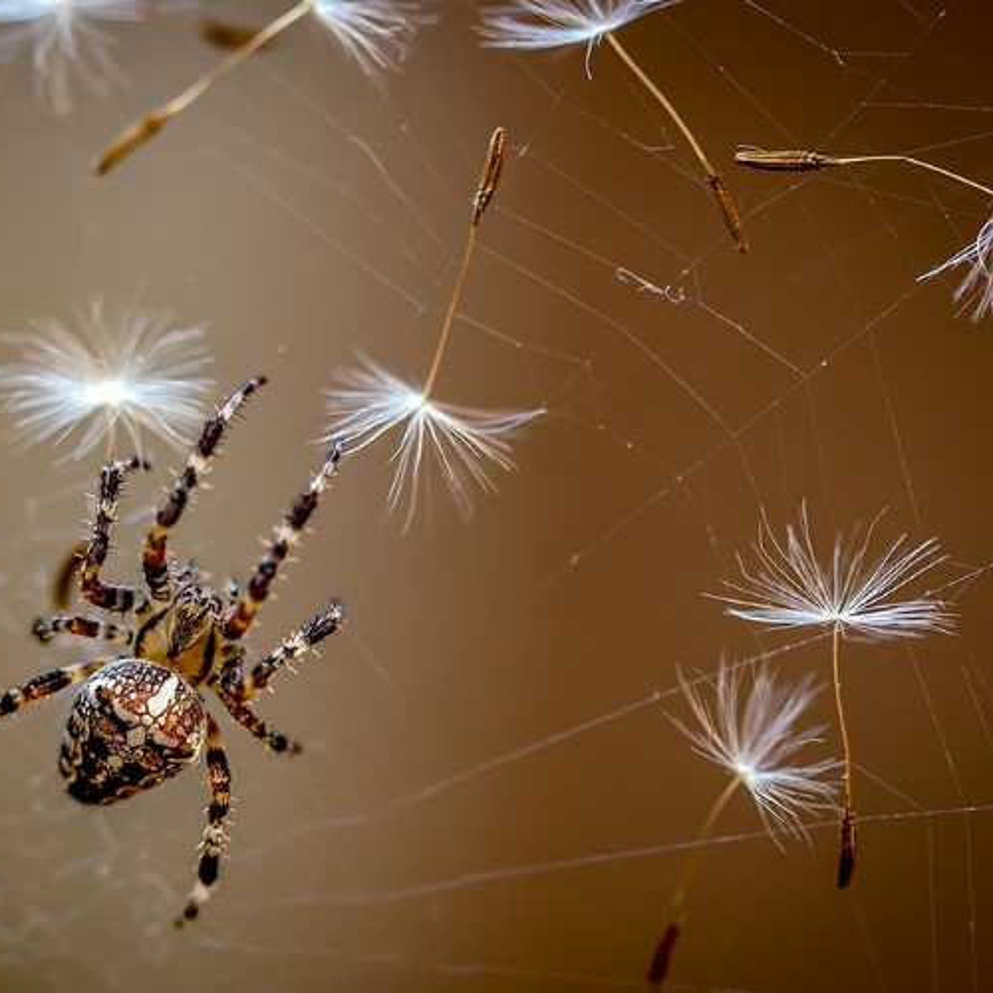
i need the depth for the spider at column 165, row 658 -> 2.6 in
